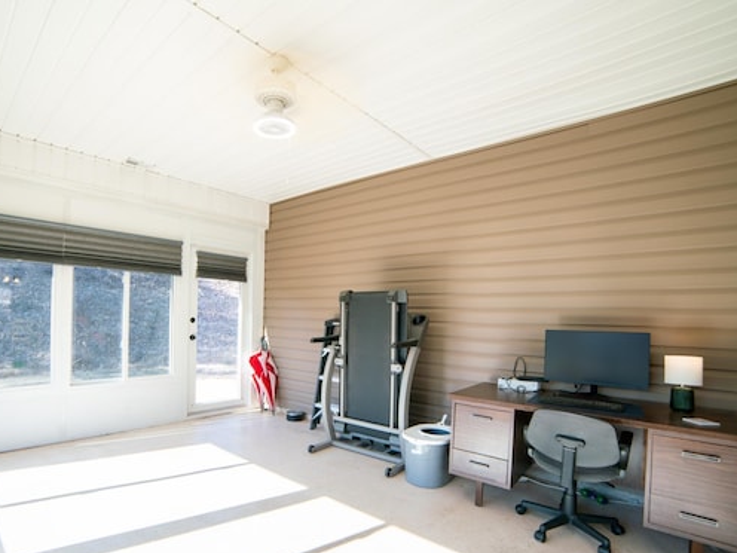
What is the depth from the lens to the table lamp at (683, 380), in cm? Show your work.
Edge pixels: (683, 354), (683, 413)
Physical span across the line of sight ≈ 37.2 cm
Apparent span = 413 − 354 = 59 px
Focal length ≈ 410 px
Depth = focal length × physical span ÷ apparent span = 410 × 37.2 ÷ 59 = 258.5 cm
